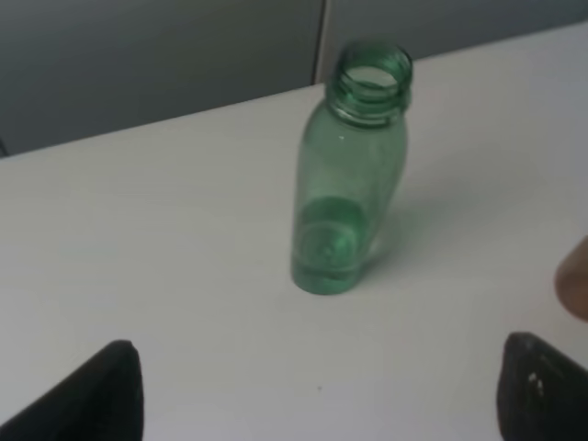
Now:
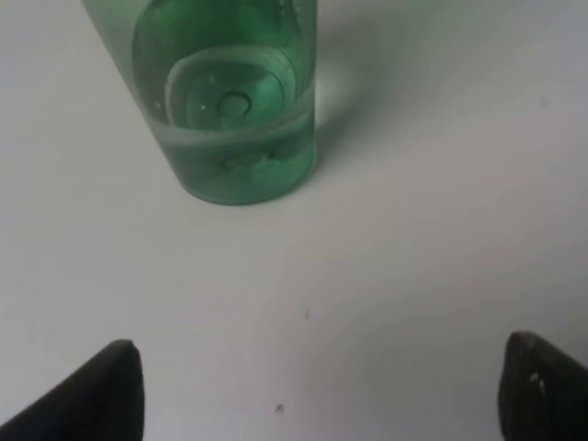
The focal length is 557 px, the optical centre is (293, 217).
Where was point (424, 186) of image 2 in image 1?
[405, 299]
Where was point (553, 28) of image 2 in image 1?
[483, 233]
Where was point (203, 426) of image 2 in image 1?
[292, 382]
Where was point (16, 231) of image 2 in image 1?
[216, 279]
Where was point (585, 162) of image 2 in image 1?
[480, 304]
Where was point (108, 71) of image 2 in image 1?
[264, 207]
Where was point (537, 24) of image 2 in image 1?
[475, 230]
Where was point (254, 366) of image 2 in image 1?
[316, 362]
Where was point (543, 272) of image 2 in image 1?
[449, 349]
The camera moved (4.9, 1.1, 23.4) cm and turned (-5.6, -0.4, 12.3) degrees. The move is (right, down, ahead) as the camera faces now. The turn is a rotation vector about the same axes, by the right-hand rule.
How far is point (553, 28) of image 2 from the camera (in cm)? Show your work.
In image 1: (483, 233)
Lens distortion: small
Without the rotation = (483, 233) rotated by (5.6, 0.4, -12.3) degrees = (482, 137)
Shift in y = 137 − 28 = 109 px
Pixels from centre = 137 − 217 = -80 px
Depth = (focal length × move down − pixels from centre × move ahead) / shift = (557 × 1.1 − (-80) × 23.4) / 109 = (612.7 − (-1872)) / 109 = 2484.7 / 109 = 22.8 cm
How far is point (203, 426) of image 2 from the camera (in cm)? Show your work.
In image 1: (292, 382)
Lens distortion: small
Without the rotation = (292, 382) rotated by (5.6, 0.4, -12.3) degrees = (324, 321)
Shift in x = 324 − 203 = 121 px
Pixels from centre = 324 − 293 = 31 px
Depth = (focal length × move right − pixels from centre × move ahead) / shift = (557 × 4.9 − 31 × 23.4) / 121 = (2729.3 − 725.4) / 121 = 2003.9 / 121 = 16.6 cm
